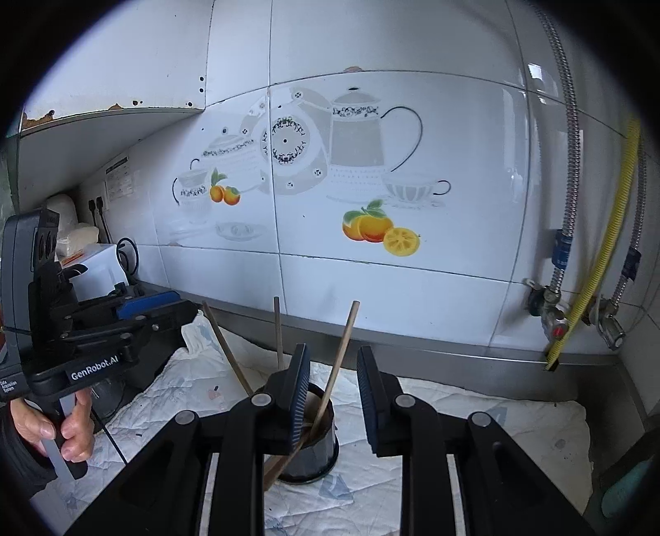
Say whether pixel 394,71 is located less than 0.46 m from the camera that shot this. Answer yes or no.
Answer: yes
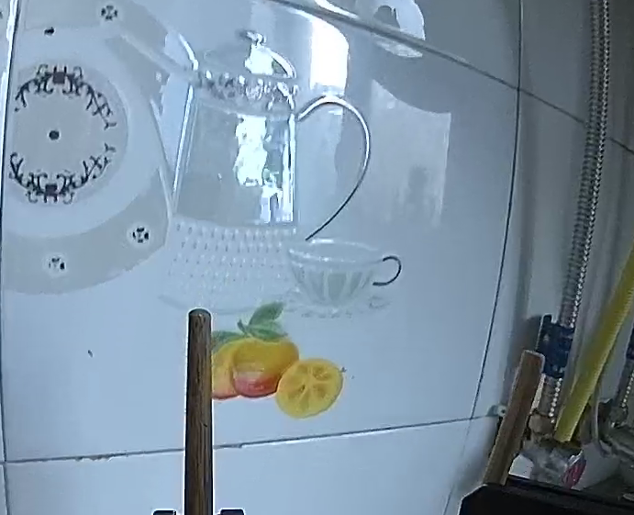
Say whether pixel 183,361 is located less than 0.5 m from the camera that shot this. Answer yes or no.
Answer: yes
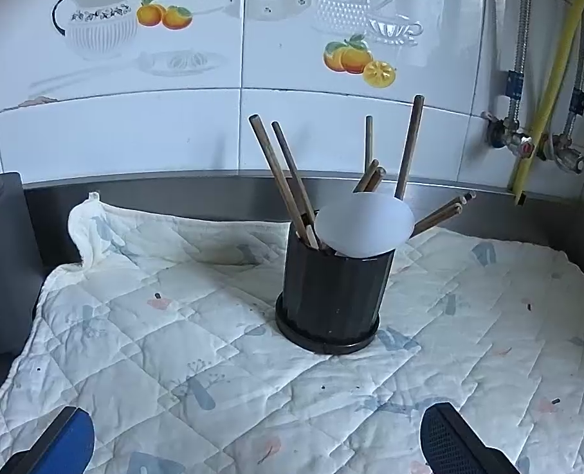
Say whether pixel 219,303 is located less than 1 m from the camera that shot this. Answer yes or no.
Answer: yes
